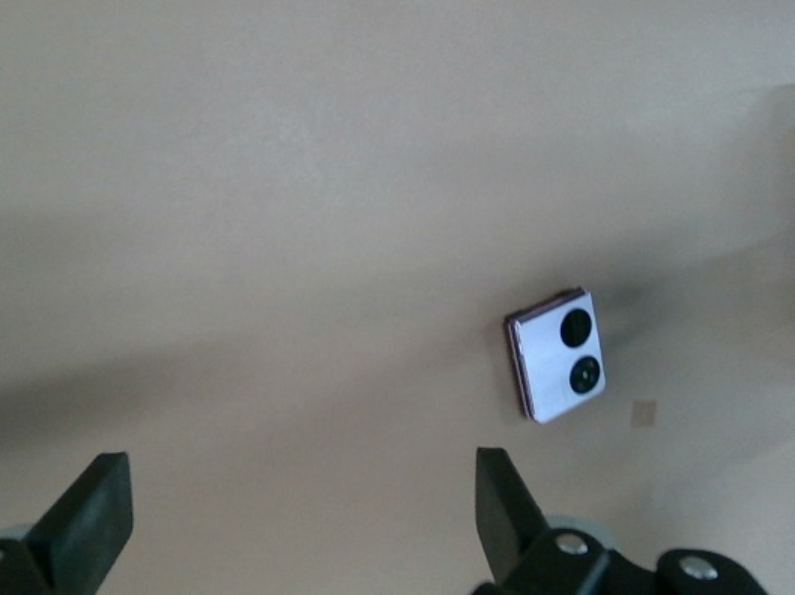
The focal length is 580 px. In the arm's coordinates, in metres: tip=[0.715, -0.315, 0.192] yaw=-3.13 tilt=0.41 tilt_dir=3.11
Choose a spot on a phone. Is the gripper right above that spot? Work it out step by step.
Phone: pixel (556, 355)
Spot straight below the gripper: (192, 315)
Error right in the picture ≈ 0.265 m
Error up in the picture ≈ -0.057 m
Picture right, in the arm's axes = (cos(yaw), sin(yaw)) = (cos(-3.13), sin(-3.13)) = (-1.000, -0.012)
Picture up, in the arm's axes = (-sin(yaw), cos(yaw)) = (0.012, -1.000)
Move = error right × picture right + error up × picture up = 0.265 × (-1.000, -0.012) + (-0.057) × (0.012, -1.000) = (-0.266, 0.054) m
Goal = tip + move = (0.715, -0.315) + (-0.266, 0.054) = (0.449, -0.261) m
Distance to move = √((-0.266)² + 0.054²) = 0.271 m
Lined up (within 0.02 m)? 0.271 ≥ 0.02, so no
